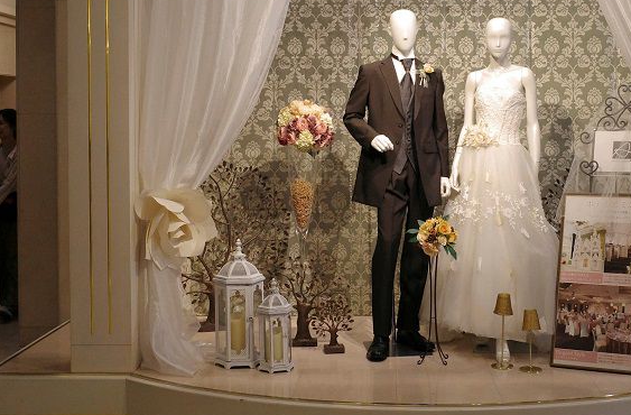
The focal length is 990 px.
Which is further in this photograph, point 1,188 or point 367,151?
point 1,188

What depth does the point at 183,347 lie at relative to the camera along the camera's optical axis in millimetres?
4814

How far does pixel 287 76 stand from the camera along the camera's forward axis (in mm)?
6040

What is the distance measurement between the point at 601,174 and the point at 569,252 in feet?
1.57

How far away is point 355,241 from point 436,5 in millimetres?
1518

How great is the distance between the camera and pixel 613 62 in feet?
18.9

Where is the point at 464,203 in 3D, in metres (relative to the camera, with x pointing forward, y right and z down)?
(5.28, 0.79, -0.02)

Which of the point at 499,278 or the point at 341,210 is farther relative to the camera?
the point at 341,210

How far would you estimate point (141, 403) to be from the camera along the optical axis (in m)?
4.63

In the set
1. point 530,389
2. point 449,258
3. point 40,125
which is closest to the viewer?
point 530,389

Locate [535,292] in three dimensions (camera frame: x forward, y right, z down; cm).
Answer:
(520, 114, 44)

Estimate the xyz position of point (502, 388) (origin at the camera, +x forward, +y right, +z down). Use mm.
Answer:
(4538, 846, 818)

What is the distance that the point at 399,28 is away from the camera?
16.9 ft

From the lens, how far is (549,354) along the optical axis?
5244 mm

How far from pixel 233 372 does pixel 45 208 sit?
7.16ft

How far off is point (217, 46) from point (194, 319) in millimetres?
1733

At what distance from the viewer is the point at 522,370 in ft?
16.0

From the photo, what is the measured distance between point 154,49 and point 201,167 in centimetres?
62

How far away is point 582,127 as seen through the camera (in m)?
6.02

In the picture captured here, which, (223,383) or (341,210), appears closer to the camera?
(223,383)

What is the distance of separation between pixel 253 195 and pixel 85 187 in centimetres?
150

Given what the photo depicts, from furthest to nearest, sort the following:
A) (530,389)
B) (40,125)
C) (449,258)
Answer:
(40,125)
(449,258)
(530,389)

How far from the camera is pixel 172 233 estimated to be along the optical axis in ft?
15.6
